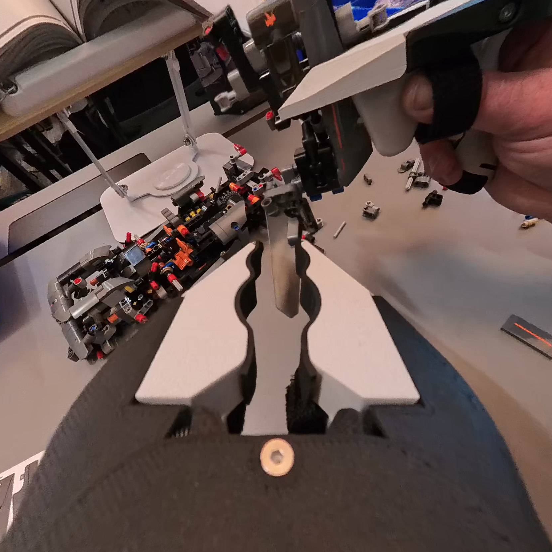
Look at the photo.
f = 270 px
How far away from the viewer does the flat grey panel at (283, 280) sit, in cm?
15.9 centimetres.

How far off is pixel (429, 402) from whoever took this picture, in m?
0.062 metres.

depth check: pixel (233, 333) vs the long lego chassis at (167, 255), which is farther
The long lego chassis at (167, 255).

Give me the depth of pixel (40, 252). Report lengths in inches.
15.5 inches.

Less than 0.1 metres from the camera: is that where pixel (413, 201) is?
No.

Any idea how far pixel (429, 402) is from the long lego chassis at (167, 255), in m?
0.265 metres.

